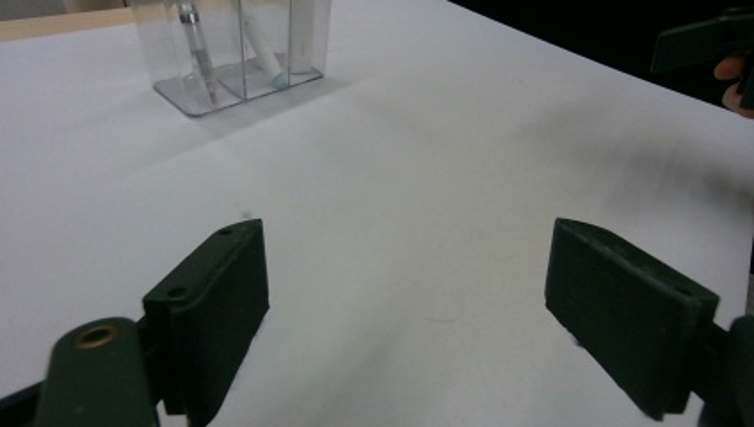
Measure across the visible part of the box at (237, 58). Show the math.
Actual size ≈ 13.2 cm
Endpoints: (144, 58), (324, 58)
Size in the image = 324 − 144 = 180 px
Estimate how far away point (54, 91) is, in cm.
26.2
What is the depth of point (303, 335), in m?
0.166
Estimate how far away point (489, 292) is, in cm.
19.9
